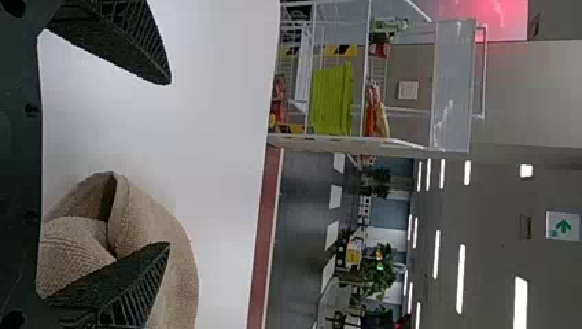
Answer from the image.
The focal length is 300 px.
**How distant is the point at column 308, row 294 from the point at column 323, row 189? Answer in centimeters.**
About 189.8 cm.

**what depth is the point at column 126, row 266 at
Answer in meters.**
About 0.151 m.

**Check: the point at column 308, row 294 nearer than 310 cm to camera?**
Nope.

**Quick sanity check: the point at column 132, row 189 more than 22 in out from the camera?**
Nope.

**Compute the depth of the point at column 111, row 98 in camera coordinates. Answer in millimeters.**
About 246 mm.

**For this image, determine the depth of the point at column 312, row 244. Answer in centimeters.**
About 519.4 cm.

